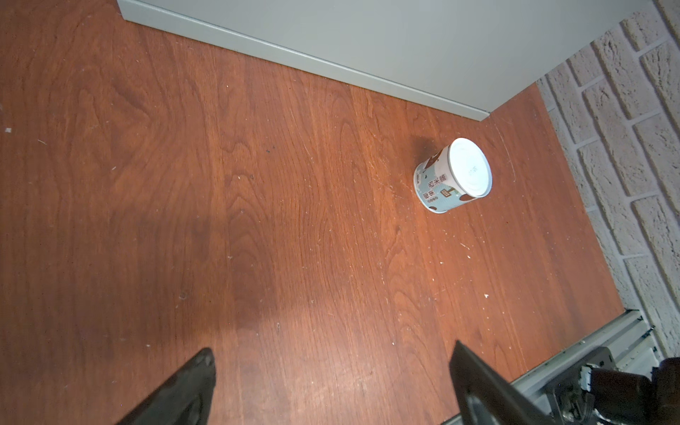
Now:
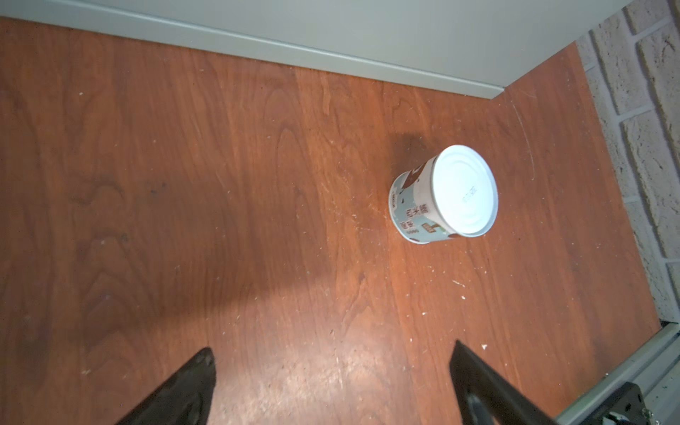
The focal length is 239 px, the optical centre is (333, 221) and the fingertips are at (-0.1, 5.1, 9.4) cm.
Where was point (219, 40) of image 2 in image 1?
[307, 62]
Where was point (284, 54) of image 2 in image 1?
[344, 75]
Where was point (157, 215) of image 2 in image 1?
[270, 166]
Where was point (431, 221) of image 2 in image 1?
[448, 186]
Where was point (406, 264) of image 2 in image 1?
[427, 225]
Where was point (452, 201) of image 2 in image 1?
[462, 173]
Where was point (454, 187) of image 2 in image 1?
[463, 164]
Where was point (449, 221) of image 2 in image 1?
[462, 184]
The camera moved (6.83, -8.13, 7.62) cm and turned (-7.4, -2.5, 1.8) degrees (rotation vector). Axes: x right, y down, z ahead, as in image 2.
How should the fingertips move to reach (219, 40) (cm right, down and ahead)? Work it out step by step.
Match in image 1: (307, 62)
Lens distortion: small
Corrected for the turn = (307, 62) rotated by (7.4, 2.5, -1.8) degrees = (309, 15)
Disparity in x = 309 - 219 = 90 px
Pixels from centre = 309 - 333 = -24 px
Depth = (focal length × move right - pixels from centre × move ahead) / disparity = (239 × 6.83 - (-24) × 7.62) / 90 = (1632.37 - (-182.88)) / 90 = 1815.25 / 90 = 20.2 cm
Right of the camera ≈ -9.6 cm
Down from the camera ≈ -14.4 cm
Offset = (right, down, depth) - fingertips = (-9.6, -14.4, 20.2) - (-0.1, 5.1, 9.4) = (-9.5, -19.5, 10.8) cm
Between the fingers? no
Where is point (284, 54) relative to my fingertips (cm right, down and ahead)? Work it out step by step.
Match in image 1: (344, 75)
Lens distortion: small
Corrected for the turn = (344, 75) rotated by (7.4, 2.5, -1.8) degrees = (350, 28)
Disparity in x = 350 - 284 = 66 px
Pixels from centre = 350 - 333 = 17 px
Depth = (focal length × move right - pixels from centre × move ahead) / disparity = (239 × 6.83 - 17 × 7.62) / 66 = (1632.37 - 129.54) / 66 = 1502.83 / 66 = 22.8 cm
Right of the camera ≈ -4.7 cm
Down from the camera ≈ -15.0 cm
Offset = (right, down, depth) - fingertips = (-4.7, -15.0, 22.8) - (-0.1, 5.1, 9.4) = (-4.6, -20.1, 13.4) cm
Between the fingers? no
